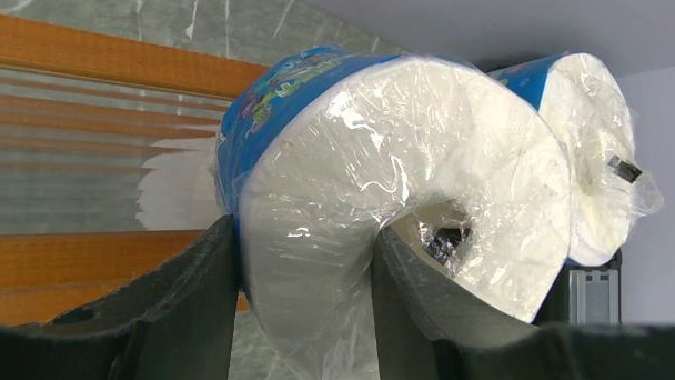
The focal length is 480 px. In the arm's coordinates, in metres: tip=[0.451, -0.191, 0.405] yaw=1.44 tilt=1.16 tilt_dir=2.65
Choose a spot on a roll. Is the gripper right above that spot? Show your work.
Roll: at (368, 140)
Where the gripper would land: (309, 228)
Error right in the image: about -0.002 m
Error up in the image: about 0.023 m
Image right, in the arm's axes = (cos(yaw), sin(yaw)) = (cos(1.44), sin(1.44)) = (0.130, 0.991)
Image up, in the arm's axes = (-sin(yaw), cos(yaw)) = (-0.991, 0.130)
Move = error right * image right + error up * image up = -0.002 * (0.130, 0.991) + 0.023 * (-0.991, 0.130) = (-0.023, 0.001) m
Goal = tip + move = (0.451, -0.191) + (-0.023, 0.001) = (0.428, -0.190) m
Distance to move = sqrt((-0.023)^2 + 0.001^2) = 0.023 m
Lined up (within 0.02 m)? 0.023 >= 0.02, so no
